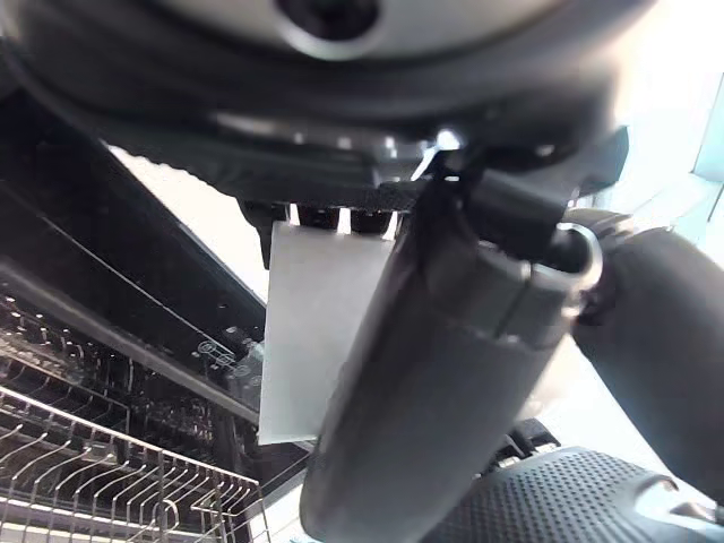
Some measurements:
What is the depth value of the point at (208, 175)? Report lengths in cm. 6.7cm
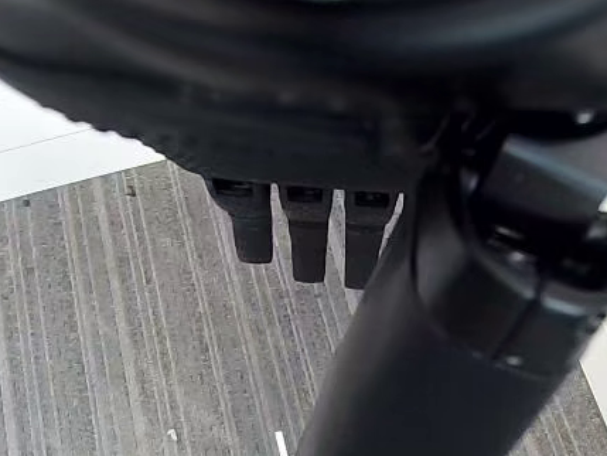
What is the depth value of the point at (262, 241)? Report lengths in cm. 13.8cm
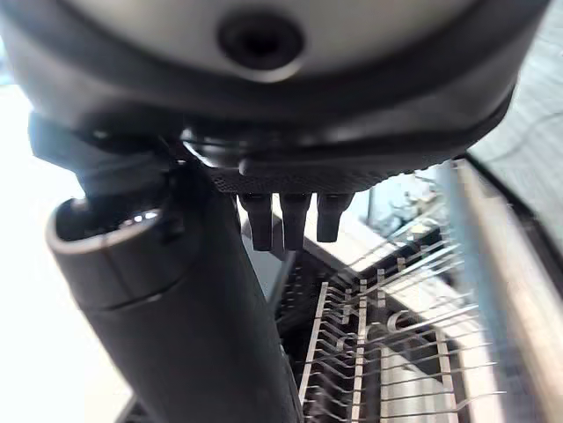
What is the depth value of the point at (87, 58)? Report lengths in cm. 4.0cm
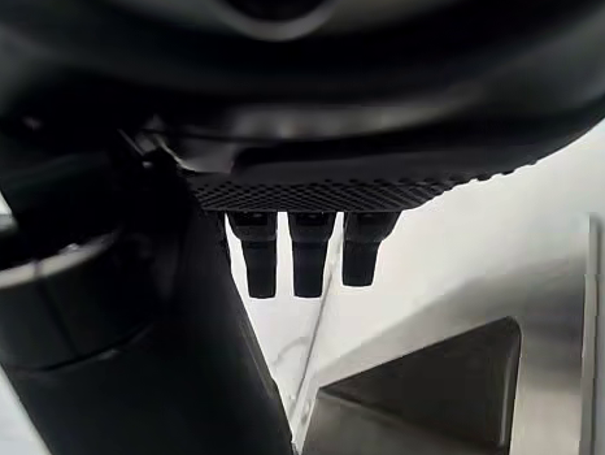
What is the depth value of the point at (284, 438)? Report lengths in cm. 7.8cm
